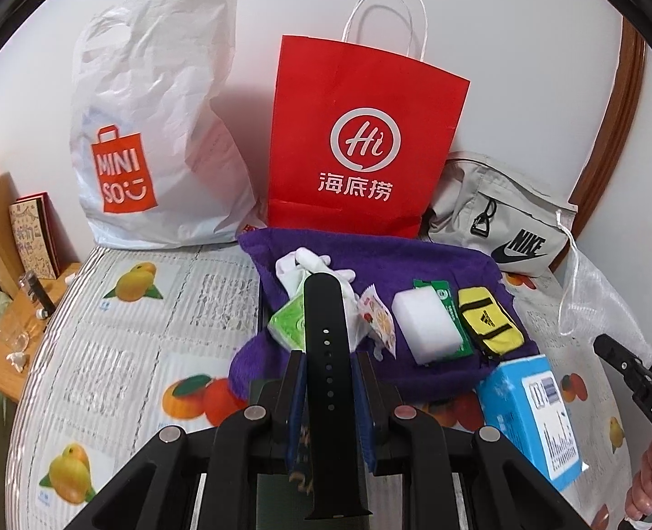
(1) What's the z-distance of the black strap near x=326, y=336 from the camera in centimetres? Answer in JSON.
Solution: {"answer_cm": 13}
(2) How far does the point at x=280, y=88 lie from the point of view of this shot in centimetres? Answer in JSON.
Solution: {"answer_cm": 27}
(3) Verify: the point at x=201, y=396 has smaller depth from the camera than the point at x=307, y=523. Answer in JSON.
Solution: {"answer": false}
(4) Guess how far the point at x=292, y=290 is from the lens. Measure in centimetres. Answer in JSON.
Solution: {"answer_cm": 28}
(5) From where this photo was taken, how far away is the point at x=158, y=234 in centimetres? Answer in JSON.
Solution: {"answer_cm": 30}
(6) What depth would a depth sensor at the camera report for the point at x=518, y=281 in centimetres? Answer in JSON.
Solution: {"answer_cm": 44}
